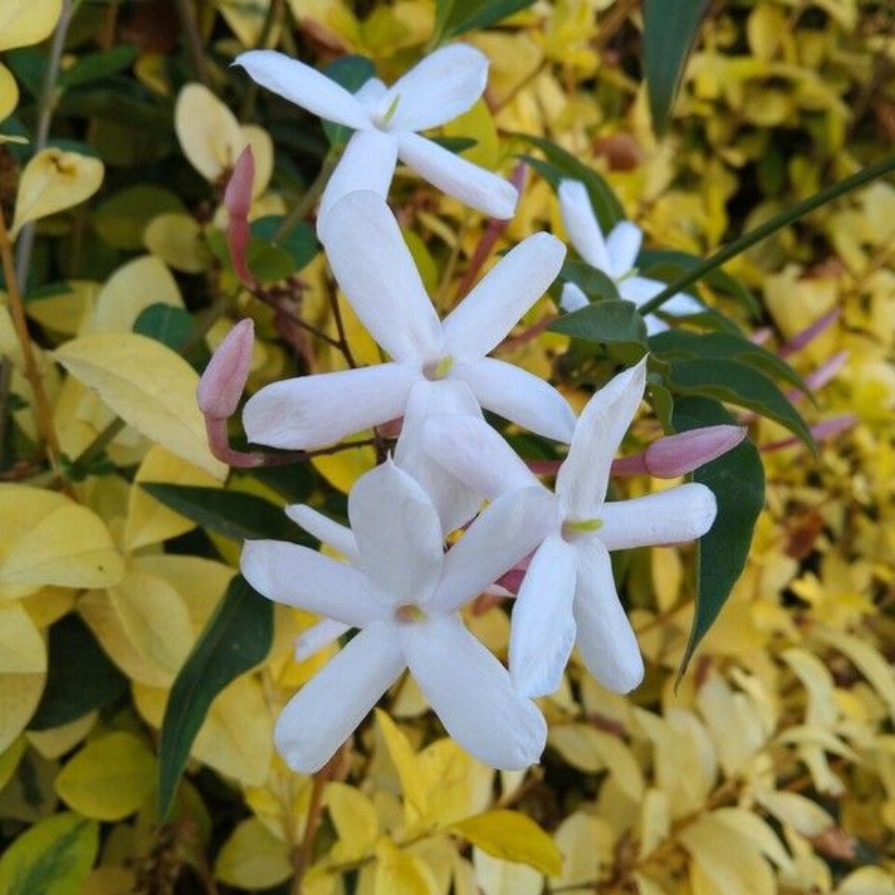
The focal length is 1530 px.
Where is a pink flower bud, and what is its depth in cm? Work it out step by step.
Position in the image: (240, 215)
Opposite edges: (240, 281), (246, 146)
Size in pixels = √((246 − 240)² + (281 − 146)²) = 135 px
Physical size ≈ 1.1 cm
Distance from the camera = focal length × physical size ÷ size in pixels = 1530 × 1.1 ÷ 135 = 12.5 cm
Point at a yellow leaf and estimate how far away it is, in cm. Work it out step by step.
Position in the image: (145, 390)
Opposite edges: (82, 336), (225, 467)
Size in pixels = √((225 − 82)² + (467 − 336)²) = 194 px
Physical size ≈ 1.7 cm
Distance from the camera = focal length × physical size ÷ size in pixels = 1530 × 1.7 ÷ 194 = 13.4 cm
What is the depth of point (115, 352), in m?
0.135
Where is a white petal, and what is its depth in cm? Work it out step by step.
Position in the image: (327, 406)
Opposite edges: (245, 425), (418, 378)
Size in pixels = √((418 − 245)² + (425 − 378)²) = 179 px
Physical size ≈ 1.3 cm
Distance from the camera = focal length × physical size ÷ size in pixels = 1530 × 1.3 ÷ 179 = 11.1 cm
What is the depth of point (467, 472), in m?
0.108
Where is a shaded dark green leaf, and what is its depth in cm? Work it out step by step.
Position in the image: (730, 519)
Opposite edges: (679, 677), (724, 409)
Size in pixels = √((724 − 679)² + (677 − 409)²) = 272 px
Physical size ≈ 2.2 cm
Distance from the camera = focal length × physical size ÷ size in pixels = 1530 × 2.2 ÷ 272 = 12.4 cm
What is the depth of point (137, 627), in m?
0.138
